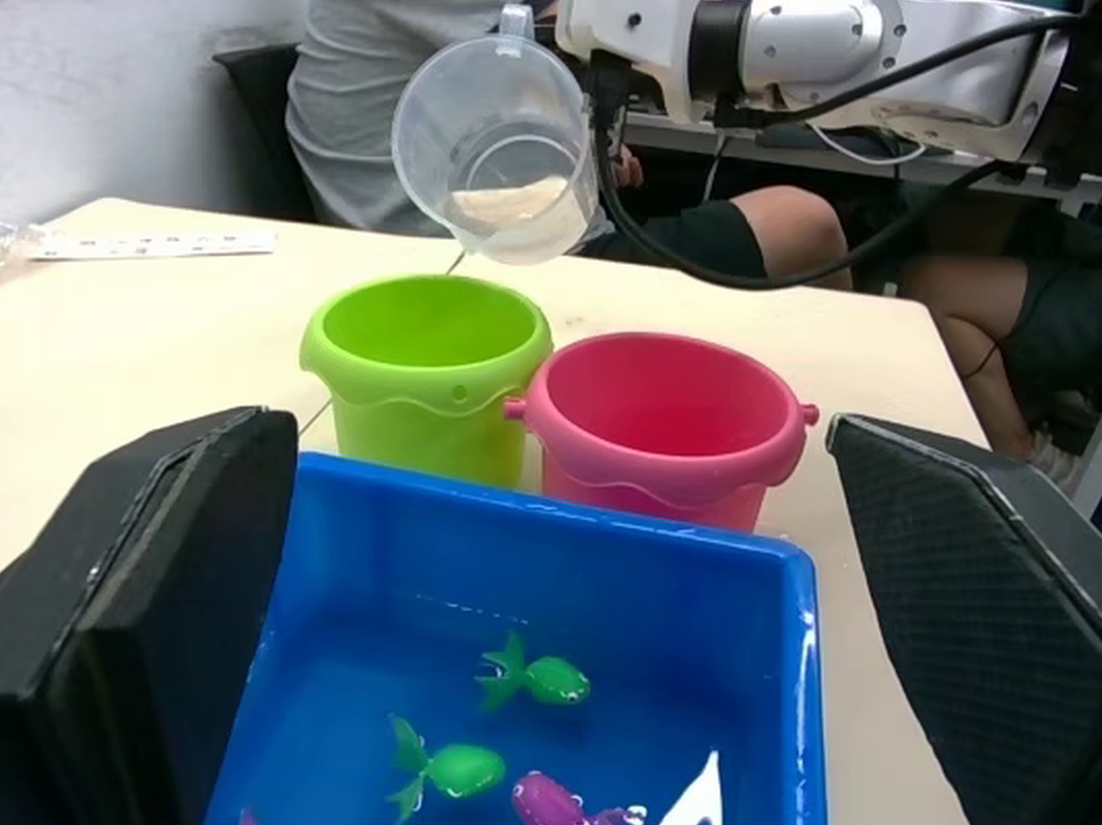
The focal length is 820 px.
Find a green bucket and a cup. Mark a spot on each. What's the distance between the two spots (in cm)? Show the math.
Green bucket: at (428, 374), depth ≈ 33.8 cm
Cup: at (498, 141), depth ≈ 38.8 cm
Gap across the image ≈ 11.5 cm
Depth gap = 38.8 - 33.8 = 5.0 cm
Distance = √(gap across the image² + depth gap²) = √(11.5² + 5.0²) = 12.5 cm
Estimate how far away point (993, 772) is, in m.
0.068
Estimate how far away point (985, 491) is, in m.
0.070
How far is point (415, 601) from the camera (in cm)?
30.7
